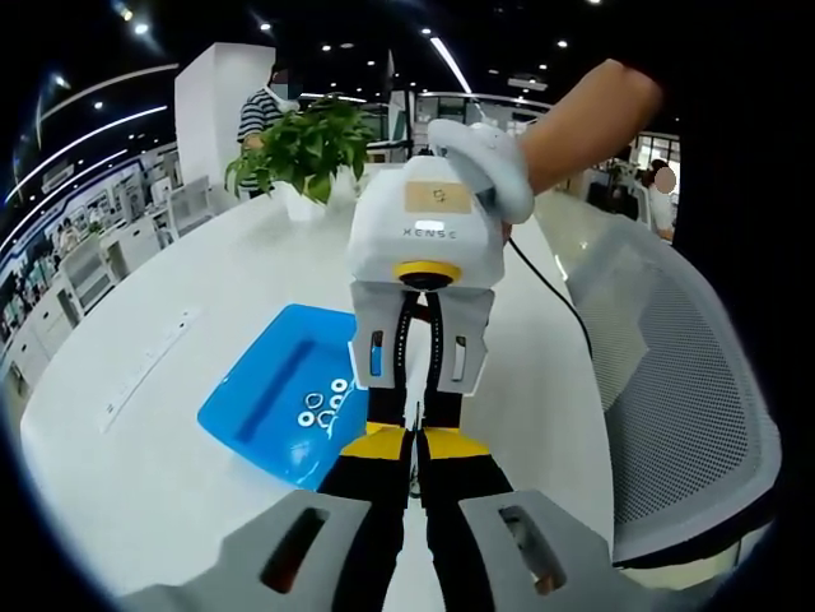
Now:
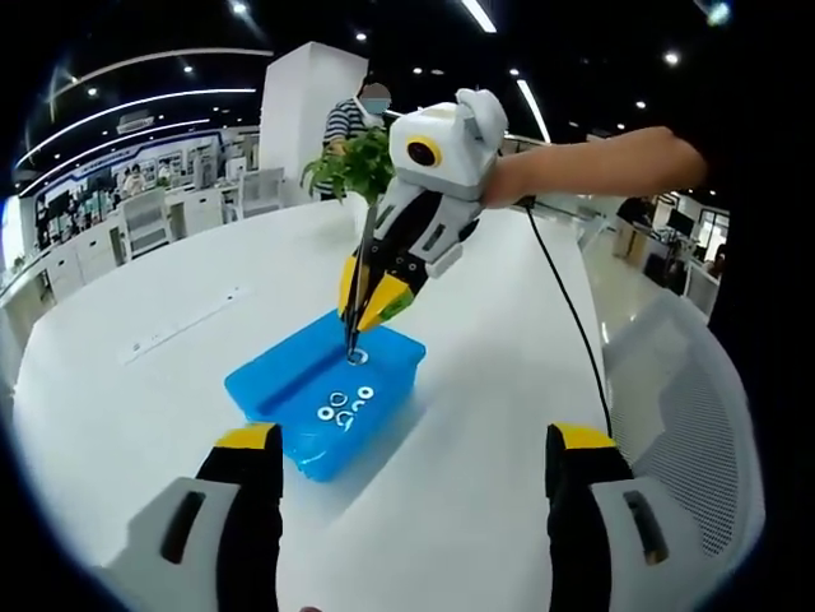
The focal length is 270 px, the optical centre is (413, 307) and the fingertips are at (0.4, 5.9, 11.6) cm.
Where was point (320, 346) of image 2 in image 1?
[281, 349]
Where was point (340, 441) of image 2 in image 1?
[328, 445]
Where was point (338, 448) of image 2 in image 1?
[327, 453]
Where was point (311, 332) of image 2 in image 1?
[269, 336]
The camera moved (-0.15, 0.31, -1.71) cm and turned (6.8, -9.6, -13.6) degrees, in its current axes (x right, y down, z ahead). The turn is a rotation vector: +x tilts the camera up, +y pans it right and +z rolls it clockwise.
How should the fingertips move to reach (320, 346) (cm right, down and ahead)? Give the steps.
Match in image 1: (281, 349)
Lens distortion: small
With the camera's turn undone = (281, 349) rotated by (-6.8, 9.6, 13.6) degrees = (322, 353)
Disparity in y = 353 − 346 = 7 px, too small to triangulate
Estimated depth ≈ 29.7 cm
Right of the camera ≈ -10.8 cm
Down from the camera ≈ 4.5 cm
From the fingertips = (right, down, depth) − fingertips = (-10.8, 4.5, 29.7) − (0.4, 5.9, 11.6) = (-11.2, -1.4, 18.1) cm
Would closing now pinch that exact spot? no
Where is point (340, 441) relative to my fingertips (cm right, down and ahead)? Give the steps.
Match in image 1: (328, 445)
Lens distortion: too large to triangulate
Estimated depth ≈ 17.6 cm
Right of the camera ≈ -5.4 cm
Down from the camera ≈ 9.9 cm
From the fingertips = (right, down, depth) − fingertips = (-5.4, 9.9, 17.6) − (0.4, 5.9, 11.6) = (-5.8, 4.0, 6.0) cm
Would closing now pinch that exact spot? no
